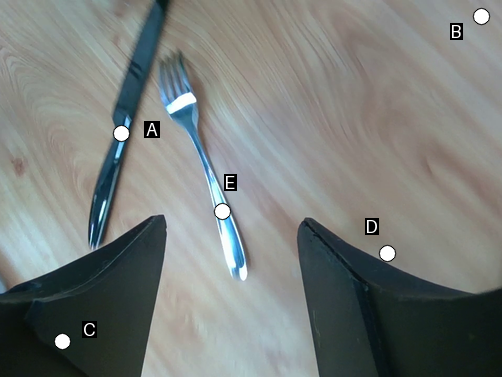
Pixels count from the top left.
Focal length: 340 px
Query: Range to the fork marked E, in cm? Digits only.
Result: 23.4
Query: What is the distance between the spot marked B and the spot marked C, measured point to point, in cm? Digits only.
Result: 24.6
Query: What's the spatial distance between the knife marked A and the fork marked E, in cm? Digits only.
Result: 9.9
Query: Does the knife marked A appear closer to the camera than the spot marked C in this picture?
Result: nope
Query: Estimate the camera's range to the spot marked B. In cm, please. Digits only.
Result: 19.5
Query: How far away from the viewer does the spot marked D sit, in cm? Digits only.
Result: 21.0
